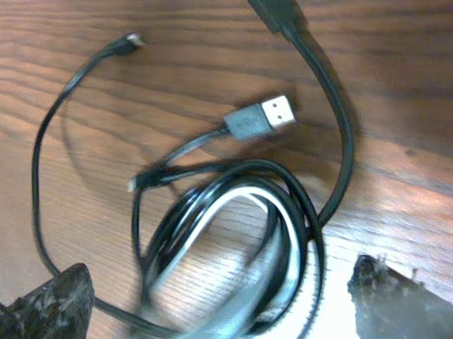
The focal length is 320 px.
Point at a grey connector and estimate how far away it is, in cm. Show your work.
Location: (252, 122)
Edges: (229, 130), (290, 109)
Size in the image = √((290 - 229)² + (130 - 109)²) = 65 px
Real size ≈ 3.2 cm
Distance from the camera = focal length × real size / size in the image = 320 × 3.2 / 65 = 15.8 cm
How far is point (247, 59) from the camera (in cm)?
16.7
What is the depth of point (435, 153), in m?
0.13
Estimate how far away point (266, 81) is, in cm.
16.3
